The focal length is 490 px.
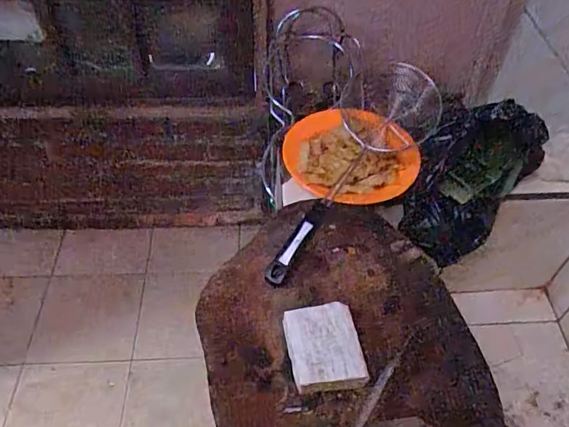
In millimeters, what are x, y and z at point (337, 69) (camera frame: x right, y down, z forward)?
(132, -360, 1236)

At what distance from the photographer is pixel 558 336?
893 mm

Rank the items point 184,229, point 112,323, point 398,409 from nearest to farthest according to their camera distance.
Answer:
1. point 398,409
2. point 112,323
3. point 184,229

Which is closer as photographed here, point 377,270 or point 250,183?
point 377,270

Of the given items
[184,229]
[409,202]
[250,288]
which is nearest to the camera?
[250,288]

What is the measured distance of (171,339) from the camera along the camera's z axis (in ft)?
4.594

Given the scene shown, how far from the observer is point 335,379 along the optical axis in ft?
1.707

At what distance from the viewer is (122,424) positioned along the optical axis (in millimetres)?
1311

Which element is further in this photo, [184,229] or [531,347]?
[184,229]

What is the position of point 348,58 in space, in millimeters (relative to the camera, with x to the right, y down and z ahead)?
(154, -374, 1193)

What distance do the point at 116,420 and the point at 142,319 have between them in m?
0.280

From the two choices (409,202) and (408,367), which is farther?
(409,202)

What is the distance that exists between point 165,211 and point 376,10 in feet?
2.859

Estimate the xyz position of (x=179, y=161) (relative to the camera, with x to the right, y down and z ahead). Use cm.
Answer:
(-30.6, -15.1, 145.9)

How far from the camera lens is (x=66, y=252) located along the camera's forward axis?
1.573m

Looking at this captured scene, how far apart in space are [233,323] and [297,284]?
3.58 inches

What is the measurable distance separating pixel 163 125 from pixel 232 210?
351 mm

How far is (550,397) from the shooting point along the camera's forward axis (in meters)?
0.836

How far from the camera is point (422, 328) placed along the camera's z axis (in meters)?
0.592

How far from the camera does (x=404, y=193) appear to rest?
0.729 metres

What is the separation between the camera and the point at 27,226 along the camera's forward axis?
1.573 meters

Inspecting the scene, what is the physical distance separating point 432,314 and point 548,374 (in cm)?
41.0

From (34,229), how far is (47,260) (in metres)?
0.115
